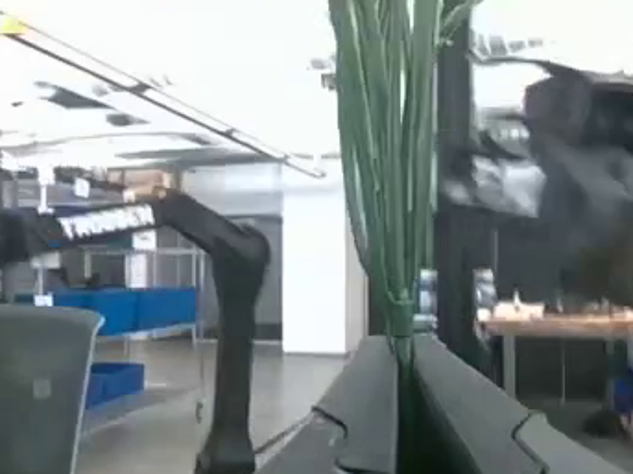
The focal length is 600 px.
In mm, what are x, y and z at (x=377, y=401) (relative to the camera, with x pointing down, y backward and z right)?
(21, -76, 8)

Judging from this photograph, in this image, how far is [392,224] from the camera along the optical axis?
0.100 m

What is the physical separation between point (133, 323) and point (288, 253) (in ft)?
6.688

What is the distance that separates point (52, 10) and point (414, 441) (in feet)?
11.895

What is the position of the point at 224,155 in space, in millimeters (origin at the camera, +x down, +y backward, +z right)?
(-708, -5309, -802)

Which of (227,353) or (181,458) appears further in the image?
(181,458)

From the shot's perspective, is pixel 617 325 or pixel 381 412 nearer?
pixel 381 412

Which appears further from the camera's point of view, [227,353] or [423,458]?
[227,353]

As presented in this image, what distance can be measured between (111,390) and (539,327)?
2.746 m

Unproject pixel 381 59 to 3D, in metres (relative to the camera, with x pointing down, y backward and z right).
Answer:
(-0.029, -0.098, 0.011)

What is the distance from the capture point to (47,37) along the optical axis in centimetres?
343.1

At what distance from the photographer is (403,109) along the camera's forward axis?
0.325 feet

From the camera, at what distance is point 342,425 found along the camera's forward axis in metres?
0.069

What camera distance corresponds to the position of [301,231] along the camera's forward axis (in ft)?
18.130

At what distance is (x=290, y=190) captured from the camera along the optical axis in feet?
18.102

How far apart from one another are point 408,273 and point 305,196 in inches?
214.79

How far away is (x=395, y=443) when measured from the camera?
67mm

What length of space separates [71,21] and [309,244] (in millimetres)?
2815

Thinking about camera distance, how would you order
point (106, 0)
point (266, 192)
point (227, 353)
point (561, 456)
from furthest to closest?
point (266, 192), point (106, 0), point (227, 353), point (561, 456)

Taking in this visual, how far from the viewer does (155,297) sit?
155.10 inches

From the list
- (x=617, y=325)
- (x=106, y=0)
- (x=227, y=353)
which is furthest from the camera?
(x=106, y=0)

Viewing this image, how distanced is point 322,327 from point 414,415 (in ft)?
17.825

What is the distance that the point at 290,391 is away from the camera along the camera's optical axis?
185.74 inches
